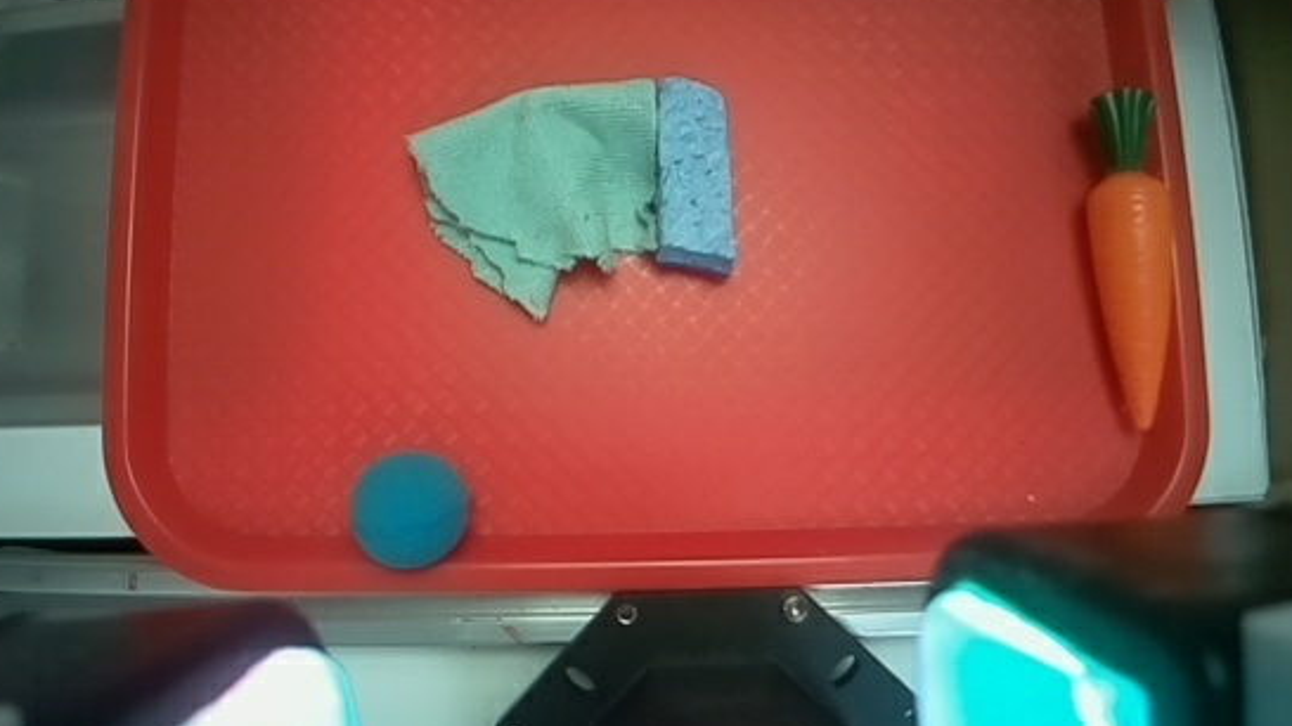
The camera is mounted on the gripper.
How wide does the hand have to open to take the ball at [410, 511]? A rough figure will do. Answer: 4 cm
